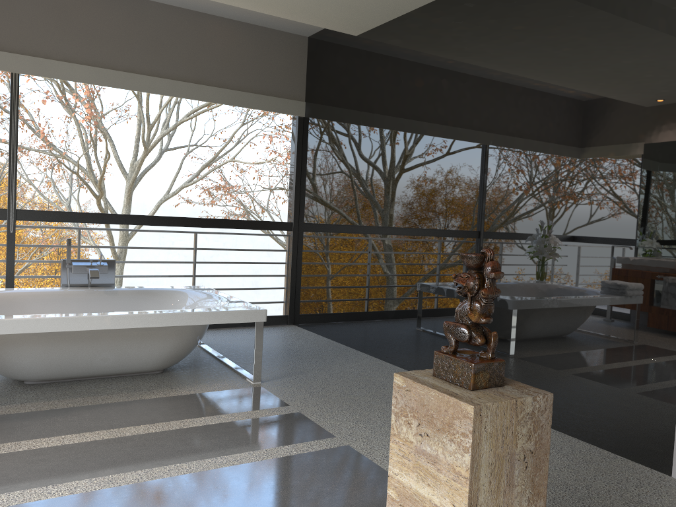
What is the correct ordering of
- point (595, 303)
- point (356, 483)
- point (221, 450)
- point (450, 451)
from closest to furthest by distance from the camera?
point (450, 451) → point (356, 483) → point (221, 450) → point (595, 303)

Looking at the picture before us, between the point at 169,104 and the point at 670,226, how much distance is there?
18.3 metres

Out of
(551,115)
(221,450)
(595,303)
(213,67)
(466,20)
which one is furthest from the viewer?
(213,67)

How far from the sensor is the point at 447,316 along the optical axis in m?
4.13

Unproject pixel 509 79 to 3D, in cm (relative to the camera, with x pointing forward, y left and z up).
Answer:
(368, -108, 106)

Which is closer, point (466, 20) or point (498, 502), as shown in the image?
point (498, 502)

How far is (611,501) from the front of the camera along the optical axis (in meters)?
2.48

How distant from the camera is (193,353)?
4702mm

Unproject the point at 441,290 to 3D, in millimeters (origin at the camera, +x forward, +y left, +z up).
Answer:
(4185, -743, -309)

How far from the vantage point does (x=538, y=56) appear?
11.5 ft

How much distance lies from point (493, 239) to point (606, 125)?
3.24ft

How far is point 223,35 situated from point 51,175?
1664 cm

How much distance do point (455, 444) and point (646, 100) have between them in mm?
2262

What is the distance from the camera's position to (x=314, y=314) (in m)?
5.81

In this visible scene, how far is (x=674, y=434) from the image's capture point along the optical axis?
2758 millimetres

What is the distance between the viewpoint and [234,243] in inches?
299

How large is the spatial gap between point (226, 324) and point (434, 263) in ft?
8.15

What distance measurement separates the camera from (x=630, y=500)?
2501 millimetres

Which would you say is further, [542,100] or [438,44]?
[438,44]

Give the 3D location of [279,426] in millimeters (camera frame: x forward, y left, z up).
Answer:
(3158, 315, -967)

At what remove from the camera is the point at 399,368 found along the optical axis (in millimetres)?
4579

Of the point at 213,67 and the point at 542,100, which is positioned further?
the point at 213,67

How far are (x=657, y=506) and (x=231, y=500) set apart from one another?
177 centimetres
